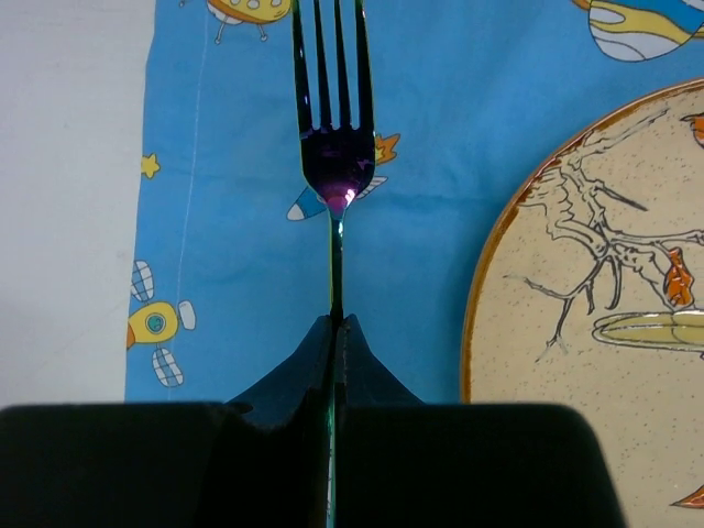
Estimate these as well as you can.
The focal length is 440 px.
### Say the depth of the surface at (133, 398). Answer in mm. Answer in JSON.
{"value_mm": 235}

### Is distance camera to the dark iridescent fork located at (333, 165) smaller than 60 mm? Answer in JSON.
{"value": false}

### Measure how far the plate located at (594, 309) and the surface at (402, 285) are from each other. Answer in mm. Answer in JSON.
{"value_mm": 74}

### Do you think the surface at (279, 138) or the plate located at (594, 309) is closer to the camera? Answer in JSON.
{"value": "plate located at (594, 309)"}

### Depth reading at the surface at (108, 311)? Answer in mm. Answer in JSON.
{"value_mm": 235}

